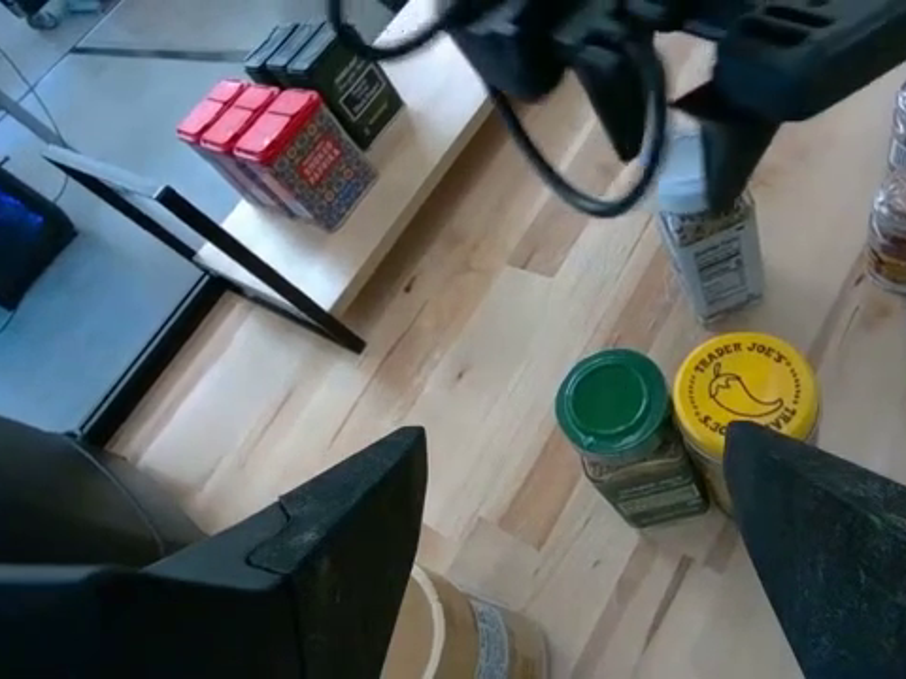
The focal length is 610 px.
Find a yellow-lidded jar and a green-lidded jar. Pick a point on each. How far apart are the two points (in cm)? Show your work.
Yellow-lidded jar: at (752, 385), depth ~ 21.5 cm
Green-lidded jar: at (614, 406), depth ~ 23.3 cm
Difference in the image plane ~ 4.6 cm
Depth difference = 23.3 - 21.5 = 1.8 cm
Distance = sqrt(difference in the image plane**2 + depth difference**2) = sqrt(4.6**2 + 1.8**2) = 4.9 cm
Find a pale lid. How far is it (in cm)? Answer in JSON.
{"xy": [680, 191], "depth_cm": 27.5}
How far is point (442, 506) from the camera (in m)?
0.367
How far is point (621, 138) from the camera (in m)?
0.305
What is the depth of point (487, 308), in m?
0.431
